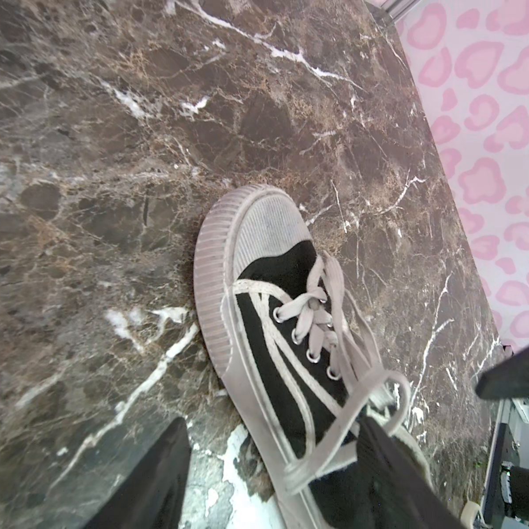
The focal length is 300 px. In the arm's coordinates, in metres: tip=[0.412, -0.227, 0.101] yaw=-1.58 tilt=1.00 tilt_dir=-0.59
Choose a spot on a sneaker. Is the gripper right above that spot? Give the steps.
Sneaker: pixel (302, 373)
Spot straight below the gripper: (157, 409)
Gap right in the picture ≈ 0.060 m
Gap up in the picture ≈ 0.017 m
Picture right, in the arm's axes = (cos(yaw), sin(yaw)) = (cos(-1.58), sin(-1.58)) = (-0.009, -1.000)
Picture up, in the arm's axes = (-sin(yaw), cos(yaw)) = (1.000, -0.009)
Move = gap right · picture right + gap up · picture up = 0.060 · (-0.009, -1.000) + 0.017 · (1.000, -0.009) = (0.016, -0.060) m
Goal = tip + move = (0.412, -0.227) + (0.016, -0.060) = (0.428, -0.287) m
Length of the move = √(0.016² + (-0.060)²) = 0.062 m
Lined up (within 0.02 m)? 0.062 ≥ 0.02, so no
